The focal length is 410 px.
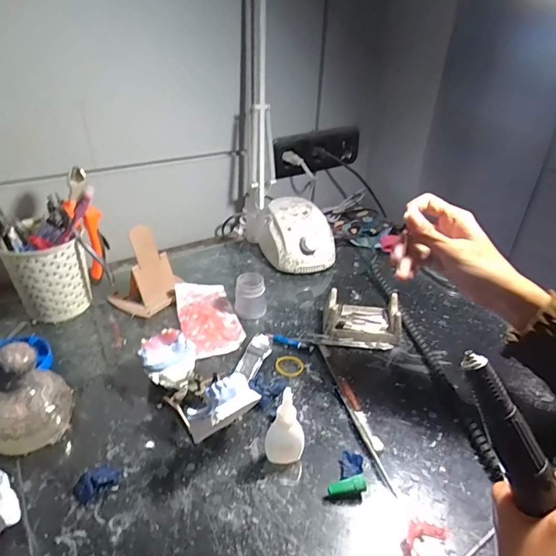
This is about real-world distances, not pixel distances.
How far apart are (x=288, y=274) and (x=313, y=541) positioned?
1.287 feet

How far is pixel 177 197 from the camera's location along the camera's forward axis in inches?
28.83

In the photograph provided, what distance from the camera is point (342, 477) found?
37.2cm

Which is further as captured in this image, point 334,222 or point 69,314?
point 334,222

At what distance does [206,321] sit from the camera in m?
0.555

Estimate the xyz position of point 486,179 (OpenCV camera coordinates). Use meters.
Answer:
(0.338, -0.160, 0.666)

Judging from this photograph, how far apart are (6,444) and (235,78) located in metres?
0.597

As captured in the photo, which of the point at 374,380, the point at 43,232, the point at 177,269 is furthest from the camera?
the point at 177,269

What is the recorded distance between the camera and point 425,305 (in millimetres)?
597

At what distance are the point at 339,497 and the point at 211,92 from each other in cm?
65.5

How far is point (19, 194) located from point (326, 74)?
22.45 inches

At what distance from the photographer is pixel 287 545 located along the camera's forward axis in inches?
12.81

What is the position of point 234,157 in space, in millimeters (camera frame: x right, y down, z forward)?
(-78, -215, 738)

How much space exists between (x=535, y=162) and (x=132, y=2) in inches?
26.97

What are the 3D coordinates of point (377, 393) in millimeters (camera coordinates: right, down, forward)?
(110, 128, 454)

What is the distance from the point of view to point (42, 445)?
15.06 inches

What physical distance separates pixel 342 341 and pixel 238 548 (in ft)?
0.871

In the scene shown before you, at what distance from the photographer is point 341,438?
410mm

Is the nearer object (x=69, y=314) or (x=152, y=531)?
(x=152, y=531)

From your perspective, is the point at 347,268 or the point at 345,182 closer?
the point at 347,268

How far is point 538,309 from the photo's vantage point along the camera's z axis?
0.363m

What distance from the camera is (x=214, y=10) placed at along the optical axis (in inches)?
25.35

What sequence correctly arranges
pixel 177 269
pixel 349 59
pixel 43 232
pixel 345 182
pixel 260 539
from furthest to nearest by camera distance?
pixel 345 182, pixel 349 59, pixel 177 269, pixel 43 232, pixel 260 539
